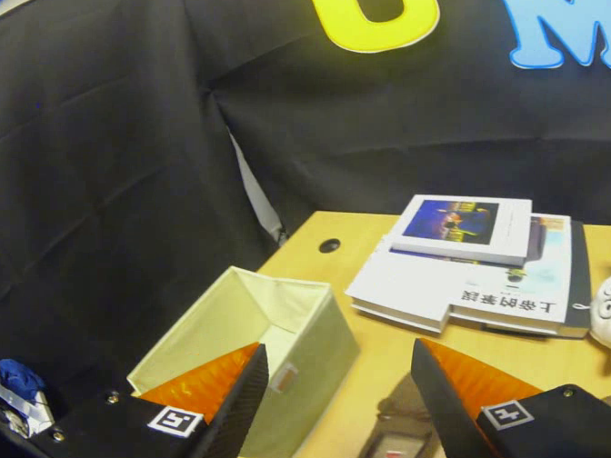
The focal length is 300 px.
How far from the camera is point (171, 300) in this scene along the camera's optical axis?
3.070 feet

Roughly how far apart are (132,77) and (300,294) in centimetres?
93.1

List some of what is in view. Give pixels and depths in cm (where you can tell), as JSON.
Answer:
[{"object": "brown slipper-like shoe", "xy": [395, 445]}, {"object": "wooden table", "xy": [567, 363], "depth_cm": 23.7}, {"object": "pale green fabric storage box", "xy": [310, 366], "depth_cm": 31.6}]

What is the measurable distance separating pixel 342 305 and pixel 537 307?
0.344 metres

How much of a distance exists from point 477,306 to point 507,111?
0.461 meters

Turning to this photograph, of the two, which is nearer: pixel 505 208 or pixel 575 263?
pixel 575 263

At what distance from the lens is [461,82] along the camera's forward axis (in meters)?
0.489

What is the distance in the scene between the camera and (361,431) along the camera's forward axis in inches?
11.98

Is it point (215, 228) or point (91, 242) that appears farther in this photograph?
point (215, 228)

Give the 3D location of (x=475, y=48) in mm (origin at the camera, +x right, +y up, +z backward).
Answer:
(326, 421, -418)

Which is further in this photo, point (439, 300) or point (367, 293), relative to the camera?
point (367, 293)

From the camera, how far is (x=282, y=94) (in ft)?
2.589

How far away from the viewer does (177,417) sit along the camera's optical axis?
6.8 cm

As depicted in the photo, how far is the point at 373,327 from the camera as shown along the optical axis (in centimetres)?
46.3

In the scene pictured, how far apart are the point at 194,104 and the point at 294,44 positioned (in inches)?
17.68

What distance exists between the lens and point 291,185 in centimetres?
100.7

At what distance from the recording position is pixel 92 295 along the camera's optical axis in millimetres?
717

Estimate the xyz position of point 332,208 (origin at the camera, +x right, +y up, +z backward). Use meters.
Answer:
(0.085, 0.076, -0.954)
